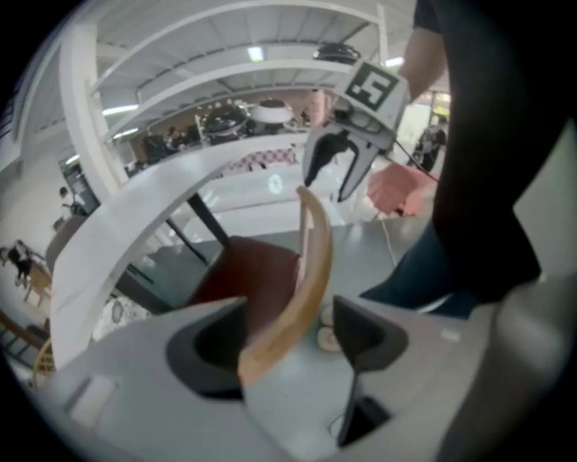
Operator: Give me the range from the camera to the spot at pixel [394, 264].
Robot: 36.1 inches from the camera.
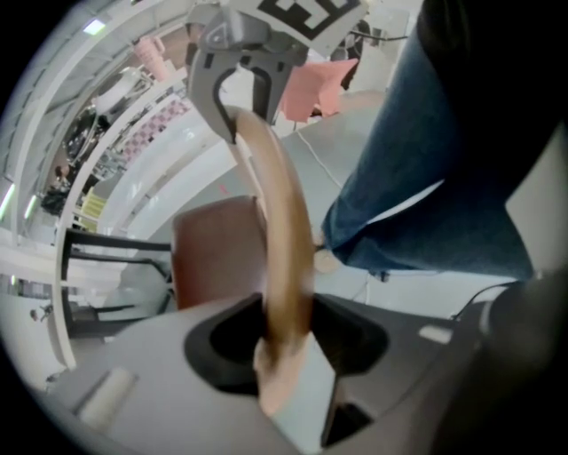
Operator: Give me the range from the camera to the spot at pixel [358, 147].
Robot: 38.5 inches from the camera.
